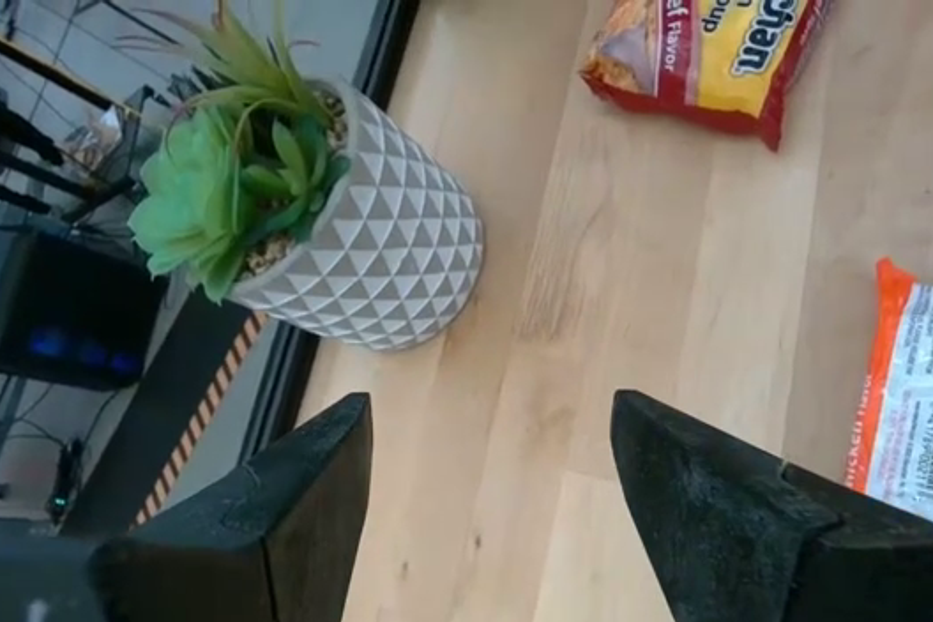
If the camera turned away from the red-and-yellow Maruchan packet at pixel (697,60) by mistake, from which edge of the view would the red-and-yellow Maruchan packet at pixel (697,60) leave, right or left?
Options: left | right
right

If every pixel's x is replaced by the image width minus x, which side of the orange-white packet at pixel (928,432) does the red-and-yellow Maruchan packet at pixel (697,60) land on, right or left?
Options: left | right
right

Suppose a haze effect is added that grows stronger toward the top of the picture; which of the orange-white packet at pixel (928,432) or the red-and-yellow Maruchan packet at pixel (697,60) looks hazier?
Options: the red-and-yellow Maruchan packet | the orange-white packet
the red-and-yellow Maruchan packet

